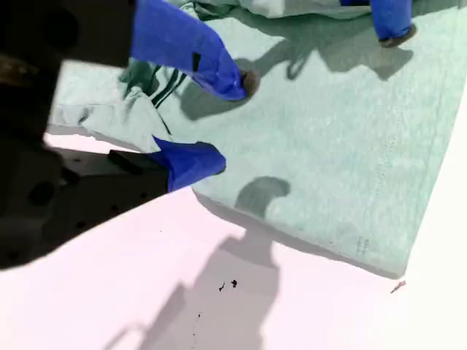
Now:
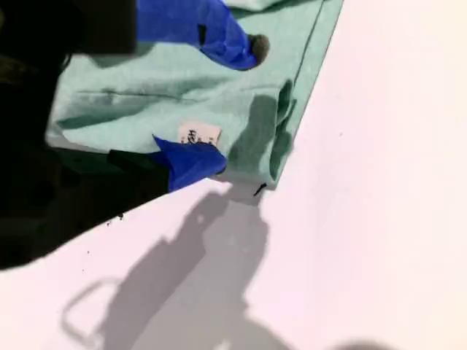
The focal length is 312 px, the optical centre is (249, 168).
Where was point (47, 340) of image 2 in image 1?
out of view
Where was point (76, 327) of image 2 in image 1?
out of view
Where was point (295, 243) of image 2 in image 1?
out of view
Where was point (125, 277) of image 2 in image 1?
out of view
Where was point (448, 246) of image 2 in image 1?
out of view
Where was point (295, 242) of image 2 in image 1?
out of view
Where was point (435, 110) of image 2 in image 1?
out of view
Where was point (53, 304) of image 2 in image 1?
out of view
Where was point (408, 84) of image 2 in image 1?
out of view
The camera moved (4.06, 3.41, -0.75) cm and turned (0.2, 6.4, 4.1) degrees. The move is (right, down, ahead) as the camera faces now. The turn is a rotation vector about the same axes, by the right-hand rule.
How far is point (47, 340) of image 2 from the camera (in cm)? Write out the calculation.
In image 1: out of view, so can't triangulate
Depth: about 13.3 cm
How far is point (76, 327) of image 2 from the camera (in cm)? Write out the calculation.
In image 1: out of view, so can't triangulate
Depth: about 13.1 cm
